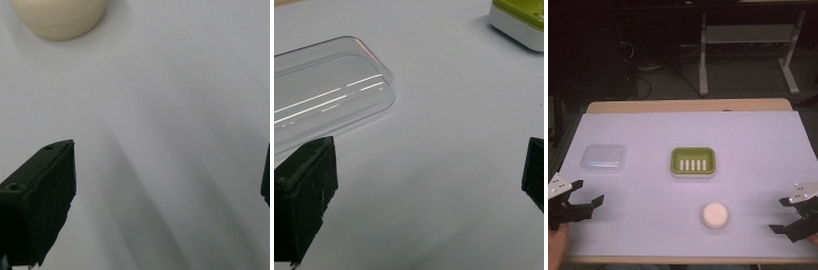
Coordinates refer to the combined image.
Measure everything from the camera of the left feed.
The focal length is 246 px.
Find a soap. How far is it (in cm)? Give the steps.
Location: (59, 17)
Opposite edges: (22, 20), (99, 20)
Size in pixels = 99 - 22 = 77 px
Real size: about 5.0 cm
Depth = focal length * real size / size in pixels = 246 * 5.0 / 77 = 16.0 cm
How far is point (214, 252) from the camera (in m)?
0.119
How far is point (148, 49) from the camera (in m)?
0.163
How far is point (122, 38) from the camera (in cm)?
16.8
